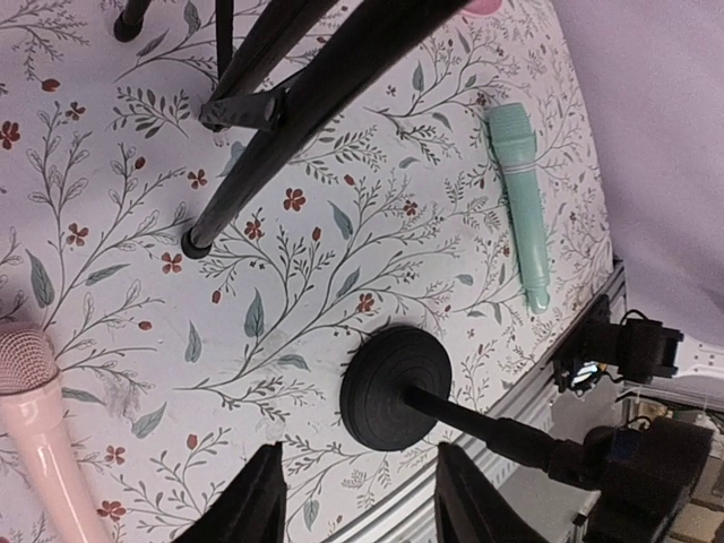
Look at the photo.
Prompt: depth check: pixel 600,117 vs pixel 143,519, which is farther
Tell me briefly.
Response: pixel 600,117

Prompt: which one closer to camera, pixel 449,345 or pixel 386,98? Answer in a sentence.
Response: Pixel 386,98 is closer to the camera.

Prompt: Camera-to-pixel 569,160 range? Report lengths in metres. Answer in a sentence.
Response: The camera is 0.484 m from pixel 569,160.

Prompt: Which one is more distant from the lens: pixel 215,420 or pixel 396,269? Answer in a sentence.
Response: The farther one is pixel 396,269.

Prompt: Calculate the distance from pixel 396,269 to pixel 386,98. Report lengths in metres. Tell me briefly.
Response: ~0.143 m

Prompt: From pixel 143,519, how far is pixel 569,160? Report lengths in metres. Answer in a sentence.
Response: The distance is about 0.628 m.

